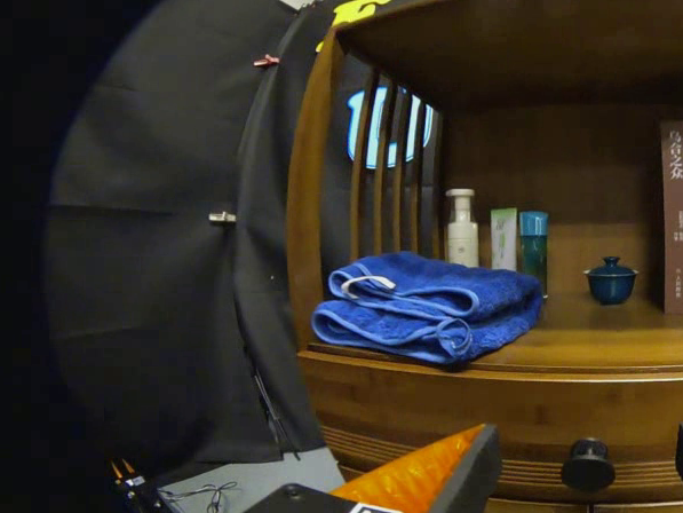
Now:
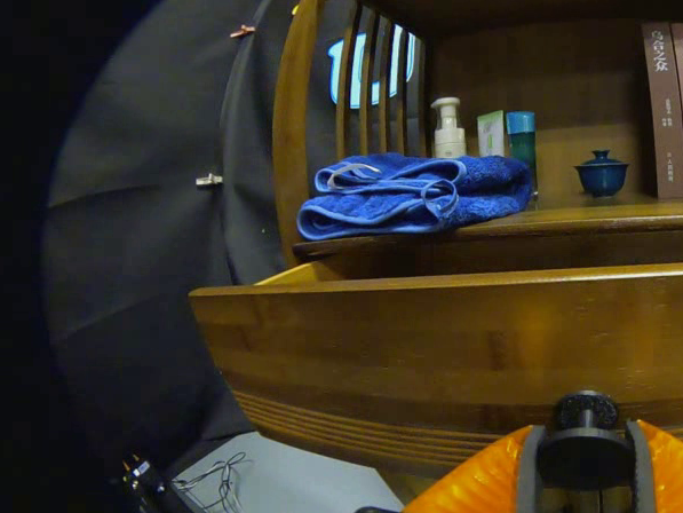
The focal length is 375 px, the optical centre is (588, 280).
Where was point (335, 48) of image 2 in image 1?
[354, 103]
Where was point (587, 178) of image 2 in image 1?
[596, 287]
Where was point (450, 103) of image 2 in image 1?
[464, 195]
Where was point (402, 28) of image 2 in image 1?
[419, 98]
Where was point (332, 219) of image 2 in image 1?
[347, 328]
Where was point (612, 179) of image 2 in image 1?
[620, 289]
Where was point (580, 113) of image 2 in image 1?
[593, 209]
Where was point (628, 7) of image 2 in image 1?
[648, 91]
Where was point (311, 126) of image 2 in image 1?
[327, 181]
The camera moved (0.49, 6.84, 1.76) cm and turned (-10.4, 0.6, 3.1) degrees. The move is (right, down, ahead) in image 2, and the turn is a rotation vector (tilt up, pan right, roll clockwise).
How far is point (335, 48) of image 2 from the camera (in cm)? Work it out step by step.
Same point in image 1: (354, 103)
Lens distortion: too large to triangulate
Estimated depth ≈ 69.5 cm
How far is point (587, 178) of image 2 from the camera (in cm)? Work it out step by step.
Same point in image 1: (596, 287)
Lens distortion: too large to triangulate
Estimated depth ≈ 47.1 cm
